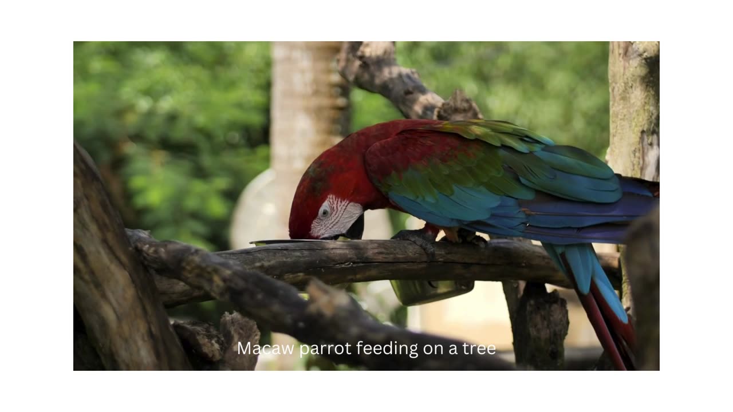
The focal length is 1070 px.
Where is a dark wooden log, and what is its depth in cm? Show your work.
Location: (389, 262)
Opposite edges: (157, 277), (615, 258)
Span in pixels = sqrt((615 - 157)^2 + (277 - 258)^2) = 458 px
Actual span: about 64.2 cm
Depth = focal length * actual span / span in pixels = 1070 * 64.2 / 458 = 150.0 cm
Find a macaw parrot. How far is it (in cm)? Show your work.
Location: (485, 198)
Opposite edges: (318, 158), (623, 237)
Span in pixels = sqrt((623 - 318)^2 + (237 - 158)^2) = 315 px
Actual span: about 44.3 cm
Depth = focal length * actual span / span in pixels = 1070 * 44.3 / 315 = 150.5 cm
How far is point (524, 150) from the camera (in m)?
1.509
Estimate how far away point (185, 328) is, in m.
1.356
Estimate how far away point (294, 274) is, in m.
1.400
